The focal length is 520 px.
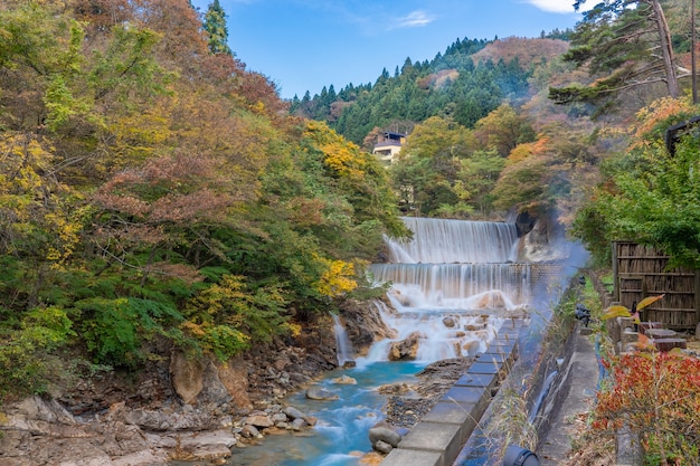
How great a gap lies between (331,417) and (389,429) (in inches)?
64.3

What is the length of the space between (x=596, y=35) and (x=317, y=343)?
1268 centimetres

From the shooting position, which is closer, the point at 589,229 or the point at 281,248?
the point at 281,248

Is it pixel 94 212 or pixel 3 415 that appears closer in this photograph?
pixel 3 415

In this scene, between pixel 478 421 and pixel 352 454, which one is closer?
pixel 478 421

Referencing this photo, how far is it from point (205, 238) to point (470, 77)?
5568 cm

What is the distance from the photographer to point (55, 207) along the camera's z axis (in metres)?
7.11

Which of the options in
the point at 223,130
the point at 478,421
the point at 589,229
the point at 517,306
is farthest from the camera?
the point at 517,306

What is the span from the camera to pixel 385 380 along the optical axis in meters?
13.1

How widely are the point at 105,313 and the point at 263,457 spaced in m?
3.48

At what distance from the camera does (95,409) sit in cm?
854

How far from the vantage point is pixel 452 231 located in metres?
31.2

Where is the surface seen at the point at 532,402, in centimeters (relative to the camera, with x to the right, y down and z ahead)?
(179, 166, 512)

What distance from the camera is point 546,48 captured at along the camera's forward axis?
69500mm

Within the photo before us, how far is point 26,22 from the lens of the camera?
7578 mm

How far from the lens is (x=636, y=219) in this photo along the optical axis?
24.7ft

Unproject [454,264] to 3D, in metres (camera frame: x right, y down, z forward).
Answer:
(4.61, 1.38, 23.06)

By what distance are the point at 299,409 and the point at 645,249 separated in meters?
7.07

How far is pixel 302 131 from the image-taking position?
835 inches

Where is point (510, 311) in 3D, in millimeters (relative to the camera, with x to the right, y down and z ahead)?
(6320, 3083, 20609)

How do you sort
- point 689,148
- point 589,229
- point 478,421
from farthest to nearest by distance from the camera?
point 589,229
point 689,148
point 478,421

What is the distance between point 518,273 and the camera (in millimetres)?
22625

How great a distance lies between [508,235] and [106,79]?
92.9 ft
